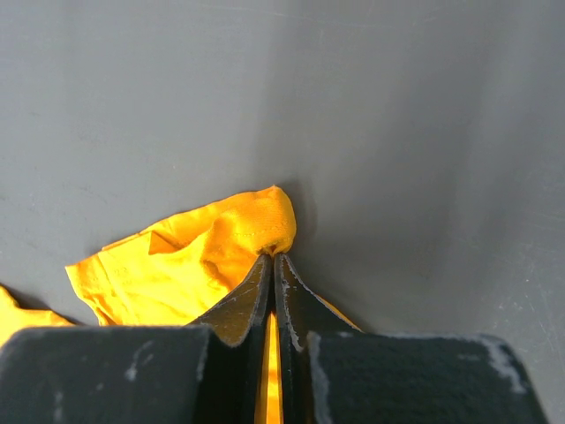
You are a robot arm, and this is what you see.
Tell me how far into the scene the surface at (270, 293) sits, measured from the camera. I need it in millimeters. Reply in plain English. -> Depth: 105 mm.
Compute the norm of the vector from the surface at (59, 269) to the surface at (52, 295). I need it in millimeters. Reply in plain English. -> I get 24 mm.
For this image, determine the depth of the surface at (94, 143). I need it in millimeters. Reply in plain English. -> It's about 179 mm away.
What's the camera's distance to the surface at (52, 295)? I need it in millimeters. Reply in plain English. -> That's 229 mm.
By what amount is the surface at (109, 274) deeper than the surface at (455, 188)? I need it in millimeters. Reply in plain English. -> I'd say 74 mm.
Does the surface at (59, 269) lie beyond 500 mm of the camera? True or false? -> false
